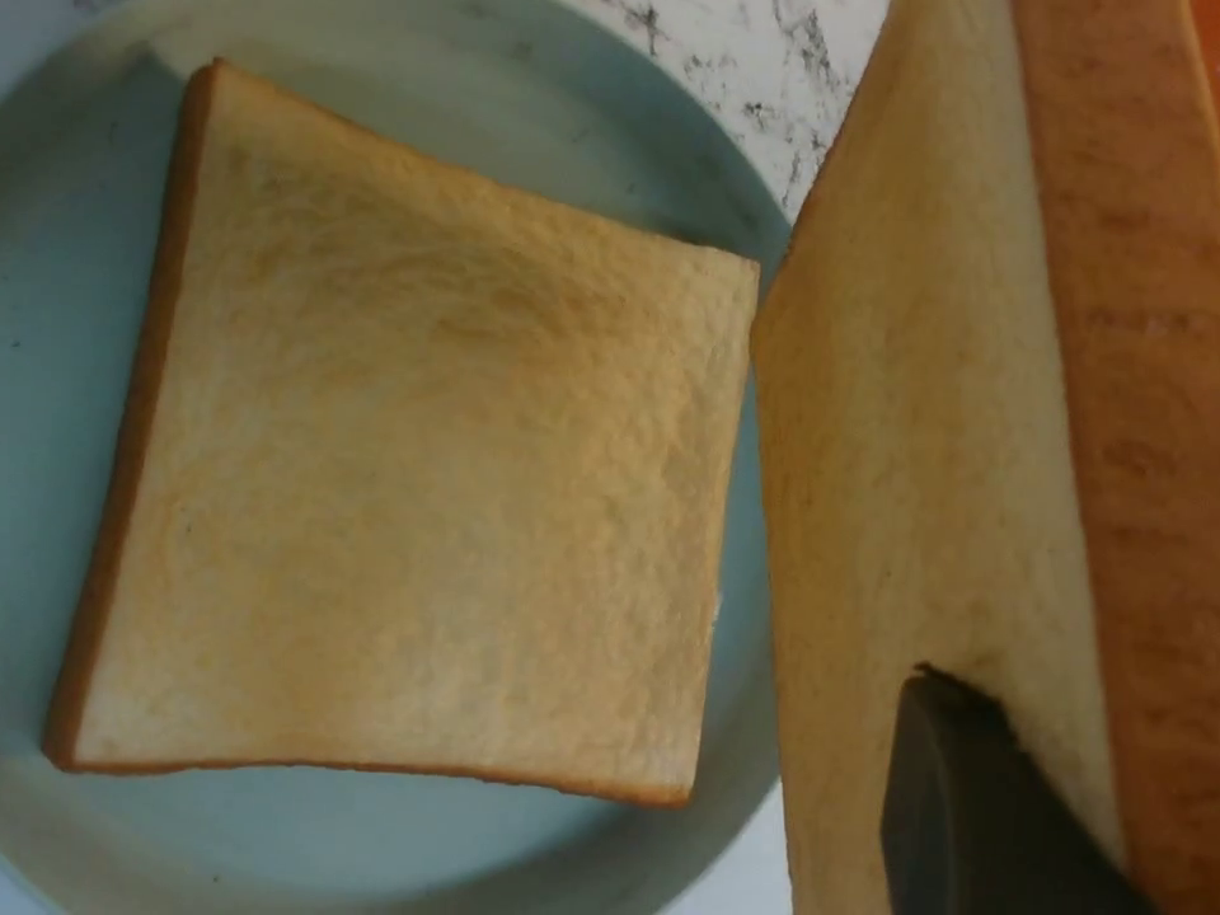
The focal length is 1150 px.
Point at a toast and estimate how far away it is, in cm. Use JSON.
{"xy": [402, 586], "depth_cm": 18.2}
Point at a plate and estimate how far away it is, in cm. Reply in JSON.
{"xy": [492, 80], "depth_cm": 22.6}
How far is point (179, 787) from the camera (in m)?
0.194
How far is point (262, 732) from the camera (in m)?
0.175
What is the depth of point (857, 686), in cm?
14.2
